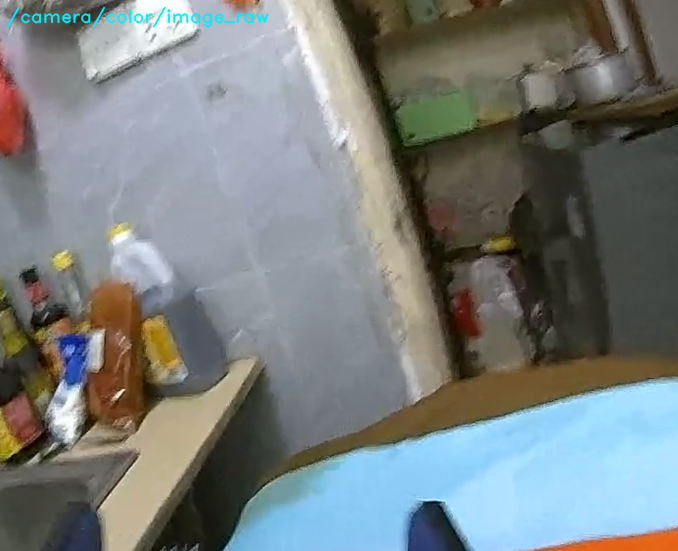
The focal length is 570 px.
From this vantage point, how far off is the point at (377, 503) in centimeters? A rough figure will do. 41 centimeters
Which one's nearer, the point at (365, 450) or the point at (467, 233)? the point at (365, 450)
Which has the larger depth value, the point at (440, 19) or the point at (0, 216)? the point at (440, 19)
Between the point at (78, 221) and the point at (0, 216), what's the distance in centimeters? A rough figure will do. 16 centimeters
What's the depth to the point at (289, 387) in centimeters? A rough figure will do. 84 centimeters
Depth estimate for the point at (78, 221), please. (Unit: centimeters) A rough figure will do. 81 centimeters
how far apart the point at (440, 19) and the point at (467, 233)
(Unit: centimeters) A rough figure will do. 75 centimeters
